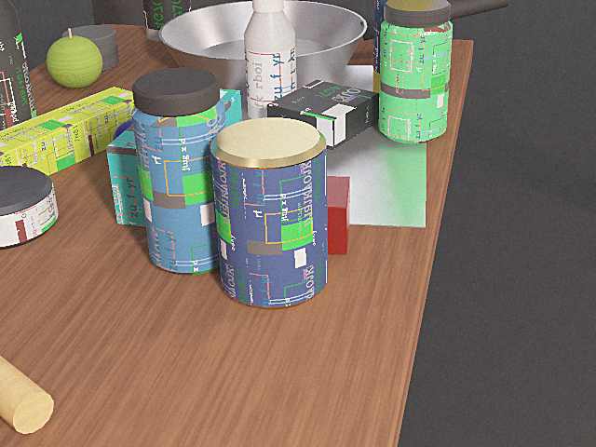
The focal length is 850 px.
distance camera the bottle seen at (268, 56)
32.0 in
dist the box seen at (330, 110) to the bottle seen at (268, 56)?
3.3 in
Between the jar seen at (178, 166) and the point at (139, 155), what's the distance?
1.3 in
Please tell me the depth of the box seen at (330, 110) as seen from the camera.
31.1 in
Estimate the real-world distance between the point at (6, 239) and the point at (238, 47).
19.6 in
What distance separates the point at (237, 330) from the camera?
21.5 in
